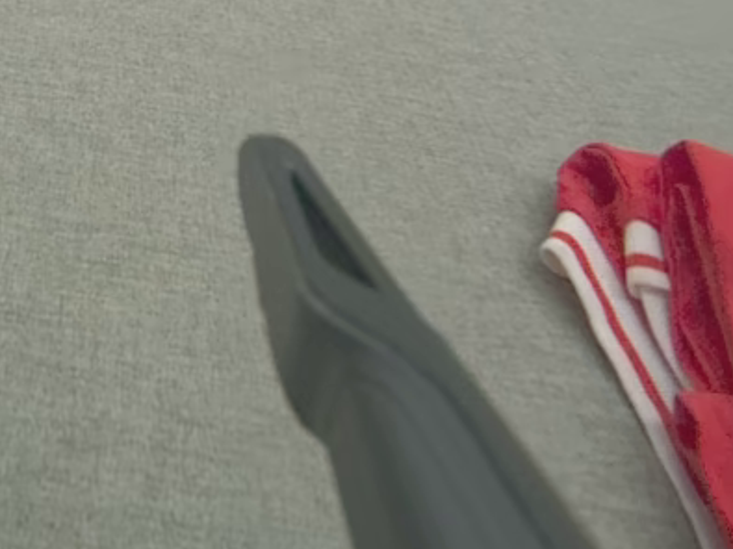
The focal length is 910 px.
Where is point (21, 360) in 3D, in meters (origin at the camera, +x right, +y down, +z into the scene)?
(-0.069, 0.019, 0.181)

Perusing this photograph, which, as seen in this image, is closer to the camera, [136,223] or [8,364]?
[8,364]

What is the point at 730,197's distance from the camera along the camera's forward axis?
0.238 m

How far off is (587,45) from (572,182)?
0.118m

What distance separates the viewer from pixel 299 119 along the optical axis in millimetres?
266

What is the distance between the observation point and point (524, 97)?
0.314 meters

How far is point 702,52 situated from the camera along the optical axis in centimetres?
38.4

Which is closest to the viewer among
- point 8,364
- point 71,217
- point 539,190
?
point 8,364

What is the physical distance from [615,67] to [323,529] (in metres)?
0.227

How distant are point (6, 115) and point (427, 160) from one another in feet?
0.393

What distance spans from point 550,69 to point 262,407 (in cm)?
18.8

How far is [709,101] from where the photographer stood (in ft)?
1.150

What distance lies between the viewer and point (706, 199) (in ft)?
0.778

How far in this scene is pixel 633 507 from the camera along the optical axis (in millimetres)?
216

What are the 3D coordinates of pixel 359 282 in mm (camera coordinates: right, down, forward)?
(-1, 1, 88)

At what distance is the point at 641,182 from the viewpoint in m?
0.250

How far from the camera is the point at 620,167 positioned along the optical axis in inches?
9.97

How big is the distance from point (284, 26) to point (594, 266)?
12.5 centimetres

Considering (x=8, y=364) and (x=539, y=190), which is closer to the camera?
(x=8, y=364)

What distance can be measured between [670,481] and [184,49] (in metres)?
0.168

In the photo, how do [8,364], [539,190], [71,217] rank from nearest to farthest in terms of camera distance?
[8,364] < [71,217] < [539,190]

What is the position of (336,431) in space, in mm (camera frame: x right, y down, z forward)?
(-3, 13, 82)

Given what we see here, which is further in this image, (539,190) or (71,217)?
(539,190)
